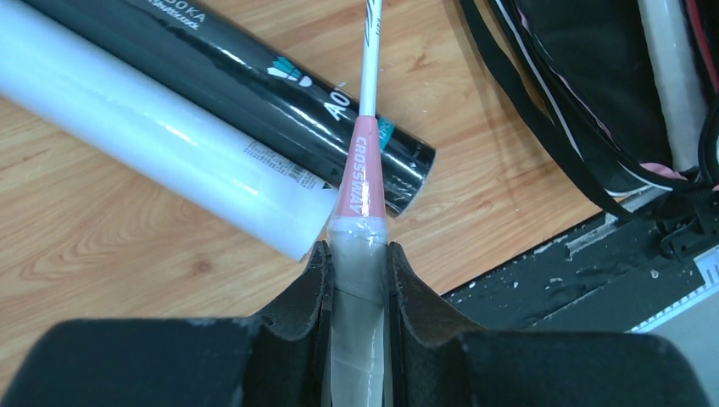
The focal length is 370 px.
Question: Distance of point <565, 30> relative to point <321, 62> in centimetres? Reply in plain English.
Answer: That's roughly 20.9 centimetres.

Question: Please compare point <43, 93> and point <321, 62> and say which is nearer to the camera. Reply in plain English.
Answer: Going with point <43, 93>.

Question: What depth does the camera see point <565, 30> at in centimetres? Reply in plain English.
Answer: Its depth is about 30.6 centimetres.

